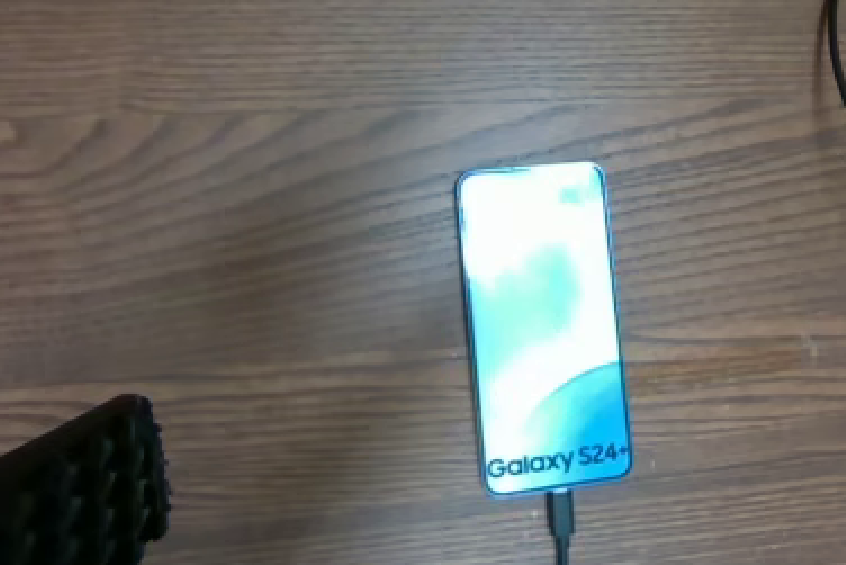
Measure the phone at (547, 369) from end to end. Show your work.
Real span ≈ 15.8 cm
Endpoints: (528, 167), (559, 488)
Span in pixels = √((559 - 528)² + (488 - 167)²) = 322 px
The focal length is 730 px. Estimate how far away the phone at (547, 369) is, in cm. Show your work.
Distance = focal length · real span / span in pixels = 730 · 15.8 / 322 = 35.8 cm
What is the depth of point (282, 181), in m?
0.36
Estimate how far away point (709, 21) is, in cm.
40.4
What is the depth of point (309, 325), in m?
0.35
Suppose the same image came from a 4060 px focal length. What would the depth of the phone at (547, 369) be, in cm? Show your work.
Distance = focal length · real span / span in pixels = 4060 · 15.8 / 322 = 199.2 cm
